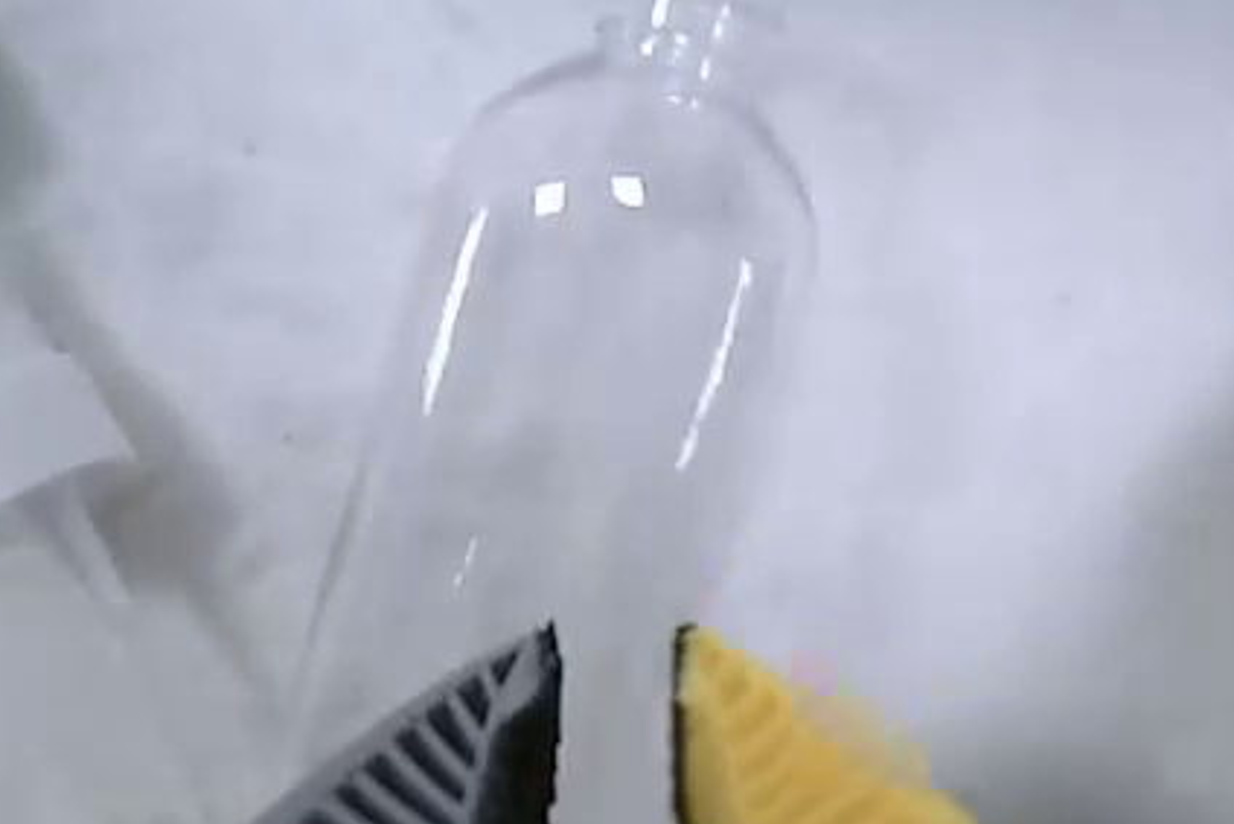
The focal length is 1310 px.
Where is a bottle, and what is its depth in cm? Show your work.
Position in the image: (618, 254)
Edges: (404, 320), (765, 424)
Size in pixels = sqrt((765 - 404)^2 + (424 - 320)^2) = 376 px
Physical size ≈ 5.2 cm
Depth = focal length * physical size / size in pixels = 1310 * 5.2 / 376 = 18.1 cm
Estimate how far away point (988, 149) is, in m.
0.160
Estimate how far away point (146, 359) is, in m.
0.193
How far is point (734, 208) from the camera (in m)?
0.168
